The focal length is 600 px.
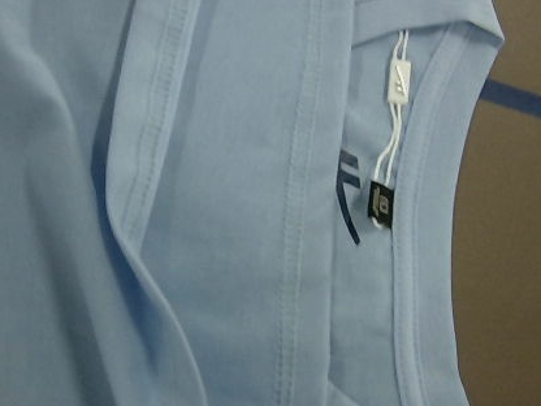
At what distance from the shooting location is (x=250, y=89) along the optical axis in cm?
22.7

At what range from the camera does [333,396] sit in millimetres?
214

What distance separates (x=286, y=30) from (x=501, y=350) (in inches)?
5.76

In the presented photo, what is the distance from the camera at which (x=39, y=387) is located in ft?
0.634

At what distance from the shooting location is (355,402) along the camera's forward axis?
21.6 centimetres

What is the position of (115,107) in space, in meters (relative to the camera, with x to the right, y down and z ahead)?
(-0.056, -0.035, 0.214)

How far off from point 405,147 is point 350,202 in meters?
0.032

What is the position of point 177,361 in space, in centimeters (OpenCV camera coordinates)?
(-3.1, 5.3, 20.4)

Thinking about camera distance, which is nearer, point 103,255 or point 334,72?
point 103,255

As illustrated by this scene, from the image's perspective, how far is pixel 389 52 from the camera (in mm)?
241

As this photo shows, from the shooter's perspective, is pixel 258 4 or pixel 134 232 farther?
pixel 258 4

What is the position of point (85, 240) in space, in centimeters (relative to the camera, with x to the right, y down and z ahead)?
(-6.3, 1.3, 20.4)

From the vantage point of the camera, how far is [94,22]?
21.8cm

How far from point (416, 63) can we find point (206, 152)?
9.4cm

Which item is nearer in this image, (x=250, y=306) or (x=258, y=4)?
(x=250, y=306)

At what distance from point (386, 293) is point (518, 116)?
0.095 meters

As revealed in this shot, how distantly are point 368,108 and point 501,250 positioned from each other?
0.075 m

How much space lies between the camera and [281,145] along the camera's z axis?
226 mm

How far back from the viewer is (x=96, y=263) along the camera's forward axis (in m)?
0.204

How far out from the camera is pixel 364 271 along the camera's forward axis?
224 millimetres

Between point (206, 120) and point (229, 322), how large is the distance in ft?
0.240
